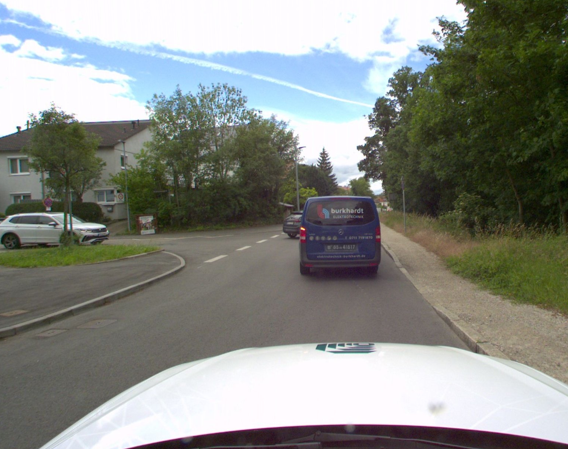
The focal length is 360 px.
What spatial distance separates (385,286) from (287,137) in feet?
98.4

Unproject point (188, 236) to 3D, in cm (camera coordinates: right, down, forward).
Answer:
(-570, 67, 2367)

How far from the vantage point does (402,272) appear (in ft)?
27.5

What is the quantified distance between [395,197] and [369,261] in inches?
1370

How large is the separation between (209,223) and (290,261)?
18115mm

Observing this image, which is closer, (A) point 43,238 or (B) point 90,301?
(B) point 90,301

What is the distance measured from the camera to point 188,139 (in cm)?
2783

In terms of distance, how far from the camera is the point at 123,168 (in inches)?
1238

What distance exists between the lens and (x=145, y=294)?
24.0 feet

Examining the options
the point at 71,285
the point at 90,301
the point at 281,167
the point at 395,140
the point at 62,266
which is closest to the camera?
the point at 90,301

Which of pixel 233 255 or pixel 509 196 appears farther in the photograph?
pixel 509 196

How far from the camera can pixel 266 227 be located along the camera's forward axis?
2879 centimetres

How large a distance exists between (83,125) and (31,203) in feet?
61.5

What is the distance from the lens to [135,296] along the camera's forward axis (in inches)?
282

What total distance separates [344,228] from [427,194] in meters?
19.1

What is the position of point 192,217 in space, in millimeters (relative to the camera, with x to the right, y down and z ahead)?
(-6327, -526, 27485)

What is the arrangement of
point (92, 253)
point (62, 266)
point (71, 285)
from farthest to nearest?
point (92, 253), point (62, 266), point (71, 285)

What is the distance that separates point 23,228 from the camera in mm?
18658

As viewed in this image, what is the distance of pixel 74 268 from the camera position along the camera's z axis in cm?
1069

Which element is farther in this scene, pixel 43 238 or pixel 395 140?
pixel 395 140

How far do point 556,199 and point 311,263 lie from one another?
9.41m

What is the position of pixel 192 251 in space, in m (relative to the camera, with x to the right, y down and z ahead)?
(-3.20, 0.97, 13.98)

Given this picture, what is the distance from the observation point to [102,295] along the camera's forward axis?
275 inches
